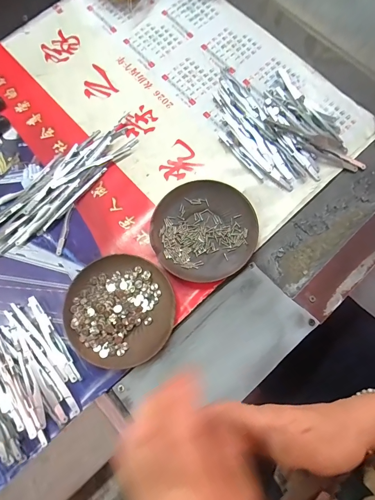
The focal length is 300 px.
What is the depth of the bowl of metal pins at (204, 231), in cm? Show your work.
Edge pixels: (149, 231), (258, 231)
Physical span ≈ 12.3 cm
Span in pixels = 258 − 149 = 109 px
Distance from the camera = focal length × physical span ÷ span in pixels = 300 × 12.3 ÷ 109 = 33.9 cm
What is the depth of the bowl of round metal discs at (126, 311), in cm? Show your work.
Edge pixels: (119, 254), (119, 370)
Physical span ≈ 12.3 cm
Span in pixels = 370 − 254 = 116 px
Distance from the camera = focal length × physical span ÷ span in pixels = 300 × 12.3 ÷ 116 = 31.8 cm
